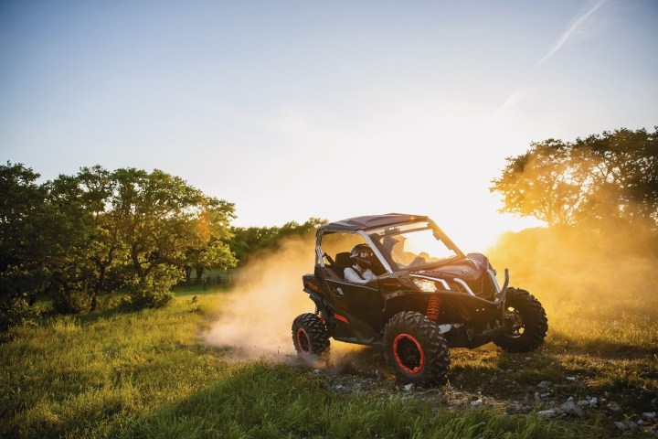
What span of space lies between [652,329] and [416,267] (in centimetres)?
517

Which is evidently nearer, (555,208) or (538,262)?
(538,262)

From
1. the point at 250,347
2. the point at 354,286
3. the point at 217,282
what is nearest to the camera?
the point at 354,286

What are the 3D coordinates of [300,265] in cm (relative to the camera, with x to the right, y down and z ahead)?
(-244, 392, 3017)

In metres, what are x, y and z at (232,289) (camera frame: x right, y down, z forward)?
(-10.80, 7.83, 39.78)

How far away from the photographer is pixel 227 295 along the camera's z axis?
28953 mm

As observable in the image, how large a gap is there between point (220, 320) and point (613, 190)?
93.9 feet

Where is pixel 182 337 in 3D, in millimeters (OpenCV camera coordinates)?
(-4583, 3698, 11102)

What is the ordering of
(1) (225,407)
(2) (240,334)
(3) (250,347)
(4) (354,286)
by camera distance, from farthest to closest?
1. (2) (240,334)
2. (3) (250,347)
3. (4) (354,286)
4. (1) (225,407)

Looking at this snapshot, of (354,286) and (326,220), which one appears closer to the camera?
(354,286)

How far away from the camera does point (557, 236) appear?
27.9 metres

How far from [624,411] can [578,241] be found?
26.6 metres

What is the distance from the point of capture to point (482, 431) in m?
3.64

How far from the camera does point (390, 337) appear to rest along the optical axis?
553 centimetres

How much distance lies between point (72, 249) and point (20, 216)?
2683 mm

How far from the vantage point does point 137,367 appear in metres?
7.96

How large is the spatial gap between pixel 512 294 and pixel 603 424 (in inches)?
123

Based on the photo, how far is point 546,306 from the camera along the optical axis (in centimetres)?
1059

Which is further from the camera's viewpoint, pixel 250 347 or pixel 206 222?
pixel 206 222

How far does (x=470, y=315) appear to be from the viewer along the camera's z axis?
18.5ft

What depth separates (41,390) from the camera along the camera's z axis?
6.62m

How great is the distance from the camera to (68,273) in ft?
62.0

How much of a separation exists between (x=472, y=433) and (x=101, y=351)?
32.6ft
